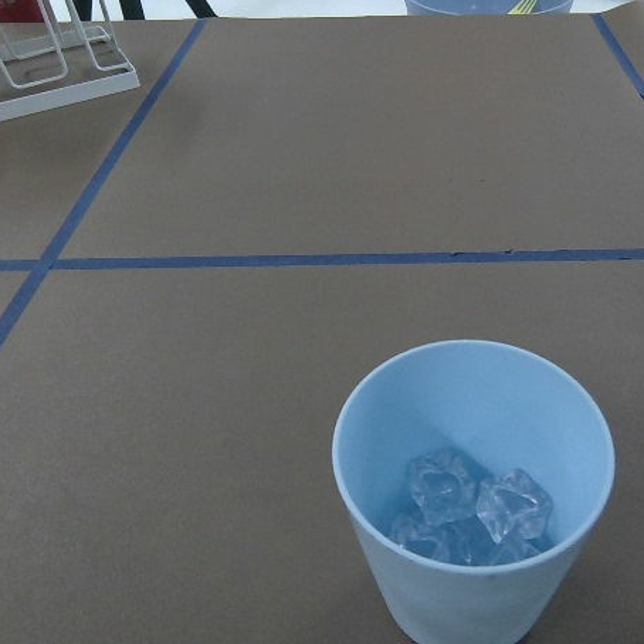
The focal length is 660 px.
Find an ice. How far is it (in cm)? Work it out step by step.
Location: (511, 502)
Edges: (480, 519), (547, 496)
Apparent size = √((547 − 480)² + (519 − 496)²) = 71 px
Real size ≈ 2.5 cm
Depth = focal length × real size / apparent size = 660 × 2.5 / 71 = 23.2 cm
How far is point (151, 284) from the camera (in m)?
0.366
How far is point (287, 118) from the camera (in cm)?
51.1
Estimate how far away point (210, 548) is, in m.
0.251
